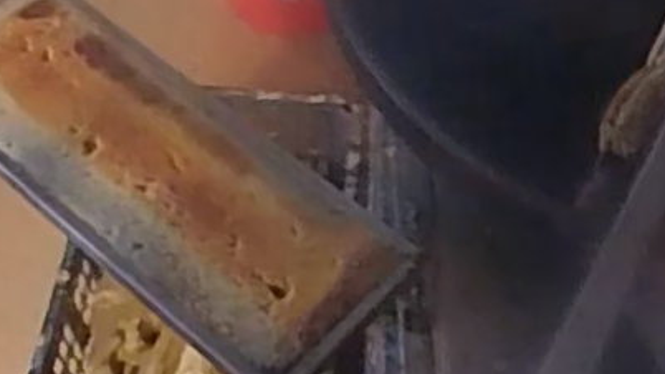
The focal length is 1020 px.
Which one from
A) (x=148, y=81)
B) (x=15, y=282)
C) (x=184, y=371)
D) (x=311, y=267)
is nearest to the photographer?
(x=311, y=267)

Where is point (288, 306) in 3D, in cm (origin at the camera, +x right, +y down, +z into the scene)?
(-3.0, 8.1, 69.2)

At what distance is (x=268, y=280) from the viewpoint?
70.8cm

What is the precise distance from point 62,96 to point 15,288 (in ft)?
2.926

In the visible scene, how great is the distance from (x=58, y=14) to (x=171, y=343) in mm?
599

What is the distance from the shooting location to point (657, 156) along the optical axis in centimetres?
63.7

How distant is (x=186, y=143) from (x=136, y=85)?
0.219ft

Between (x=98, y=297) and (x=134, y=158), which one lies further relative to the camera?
(x=98, y=297)

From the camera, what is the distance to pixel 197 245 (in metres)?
0.729

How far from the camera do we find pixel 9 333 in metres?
1.549

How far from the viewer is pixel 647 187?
0.638 m

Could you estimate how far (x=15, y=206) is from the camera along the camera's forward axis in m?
1.696

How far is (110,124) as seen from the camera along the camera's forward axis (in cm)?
78.3

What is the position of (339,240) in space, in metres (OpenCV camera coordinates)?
(0.005, 0.038, 0.720)

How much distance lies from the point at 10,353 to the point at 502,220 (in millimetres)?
988

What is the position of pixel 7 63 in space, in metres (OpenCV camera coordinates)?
(-0.268, -0.102, 0.831)

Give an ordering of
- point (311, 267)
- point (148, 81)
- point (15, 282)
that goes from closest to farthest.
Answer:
1. point (311, 267)
2. point (148, 81)
3. point (15, 282)

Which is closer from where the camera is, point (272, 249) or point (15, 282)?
point (272, 249)

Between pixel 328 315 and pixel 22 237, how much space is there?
3.630 ft

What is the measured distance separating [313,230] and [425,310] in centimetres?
19.0

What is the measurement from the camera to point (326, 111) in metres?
1.332

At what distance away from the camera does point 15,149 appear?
0.786 m
